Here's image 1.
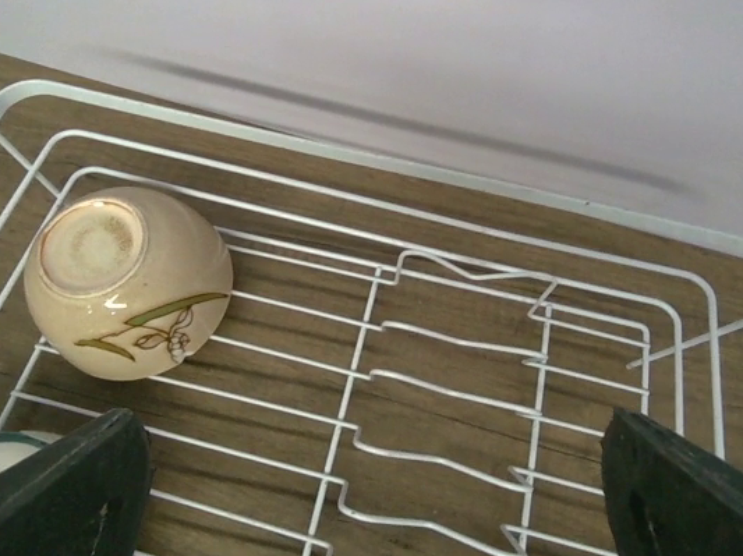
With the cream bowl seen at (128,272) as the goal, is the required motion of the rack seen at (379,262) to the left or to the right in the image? left
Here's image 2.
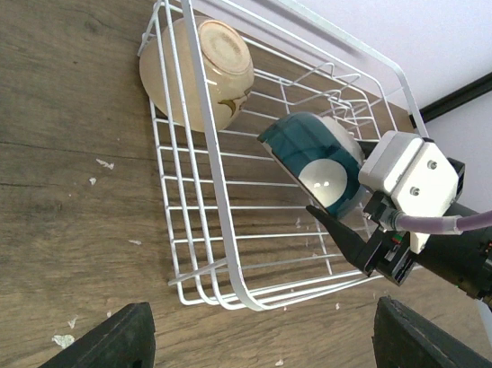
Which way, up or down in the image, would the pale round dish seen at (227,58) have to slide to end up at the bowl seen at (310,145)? down
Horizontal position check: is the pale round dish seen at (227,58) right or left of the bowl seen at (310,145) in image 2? left
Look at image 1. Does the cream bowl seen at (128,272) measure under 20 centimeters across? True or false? True.
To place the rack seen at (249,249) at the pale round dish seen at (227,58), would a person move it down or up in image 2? up
